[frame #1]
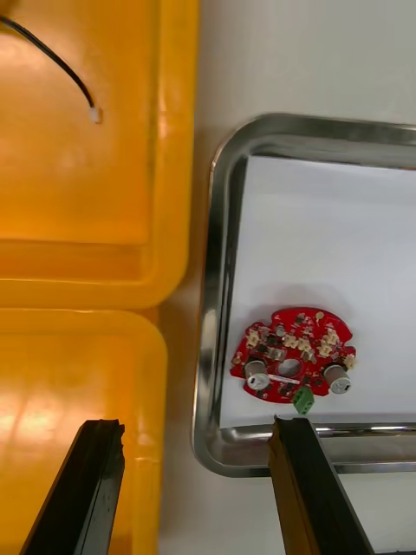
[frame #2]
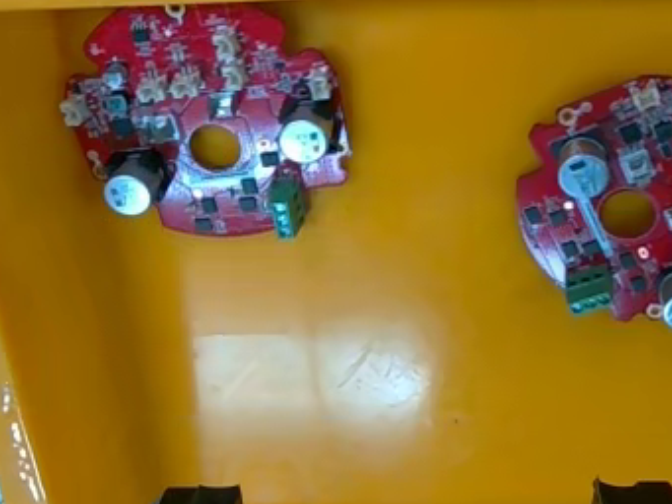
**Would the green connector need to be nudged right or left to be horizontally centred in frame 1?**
left

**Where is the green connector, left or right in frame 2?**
right

